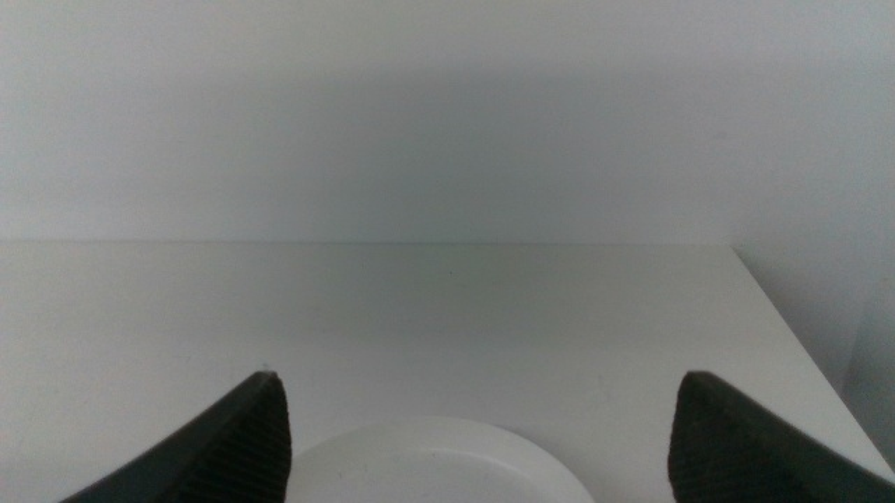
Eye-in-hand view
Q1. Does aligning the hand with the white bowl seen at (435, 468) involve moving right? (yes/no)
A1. no

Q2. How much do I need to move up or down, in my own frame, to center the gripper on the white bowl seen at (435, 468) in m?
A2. down by 0.168

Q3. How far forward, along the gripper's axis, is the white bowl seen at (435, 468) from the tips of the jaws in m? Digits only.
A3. 0.197

